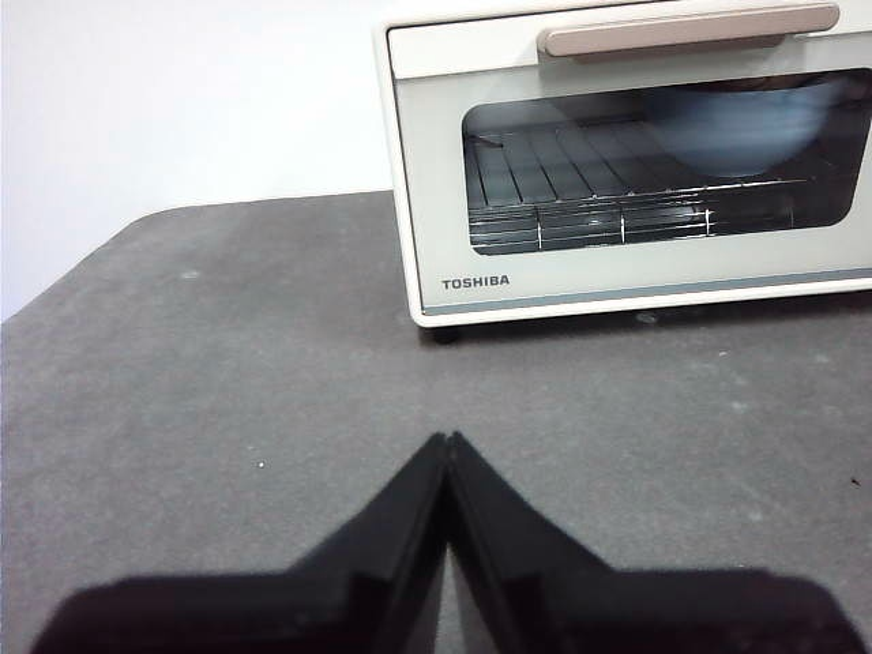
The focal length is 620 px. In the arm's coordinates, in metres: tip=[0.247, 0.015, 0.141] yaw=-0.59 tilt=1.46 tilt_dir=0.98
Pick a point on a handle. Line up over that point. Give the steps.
Handle: at (668, 27)
Going straight down, the gripper lands: below the image
Error right in the image ≈ 0.110 m
Error up in the image ≈ 0.229 m
Image right, in the arm's axes = (cos(yaw), sin(yaw)) = (cos(-0.59), sin(-0.59)) = (0.831, -0.556)
Image up, in the arm's axes = (-sin(yaw), cos(yaw)) = (0.556, 0.831)
Move = error right × image right + error up × image up = 0.110 × (0.831, -0.556) + 0.229 × (0.556, 0.831) = (0.219, 0.129) m
New position = tip + move = (0.247, 0.015) + (0.219, 0.129) = (0.466, 0.144) m
Distance to move = √(0.219² + 0.129²) = 0.254 m
Already lined up (within 0.02 m)? 0.254 ≥ 0.02, so no
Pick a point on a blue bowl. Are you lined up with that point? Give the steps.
Blue bowl: at (722, 132)
Going straight down, the gripper lands: below the image
Error right in the image ≈ 0.152 m
Error up in the image ≈ 0.253 m
Image right, in the arm's axes = (cos(yaw), sin(yaw)) = (cos(-0.59), sin(-0.59)) = (0.831, -0.556)
Image up, in the arm's axes = (-sin(yaw), cos(yaw)) = (0.556, 0.831)
Move = error right × image right + error up × image up = 0.152 × (0.831, -0.556) + 0.253 × (0.556, 0.831) = (0.267, 0.126) m
New position = tip + move = (0.247, 0.015) + (0.267, 0.126) = (0.514, 0.141) m
Distance to move = √(0.267² + 0.126²) = 0.295 m
Lined up (within 0.02 m)? 0.295 ≥ 0.02, so no
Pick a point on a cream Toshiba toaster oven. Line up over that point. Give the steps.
Cream Toshiba toaster oven: at (540, 203)
Going straight down, the gripper lands: below the image
Error right in the image ≈ 0.053 m
Error up in the image ≈ 0.255 m
Image right, in the arm's axes = (cos(yaw), sin(yaw)) = (cos(-0.59), sin(-0.59)) = (0.831, -0.556)
Image up, in the arm's axes = (-sin(yaw), cos(yaw)) = (0.556, 0.831)
Move = error right × image right + error up × image up = 0.053 × (0.831, -0.556) + 0.255 × (0.556, 0.831) = (0.186, 0.182) m
New position = tip + move = (0.247, 0.015) + (0.186, 0.182) = (0.433, 0.197) m
Distance to move = √(0.186² + 0.182²) = 0.260 m
Already lined up (within 0.02 m)? 0.260 ≥ 0.02, so no
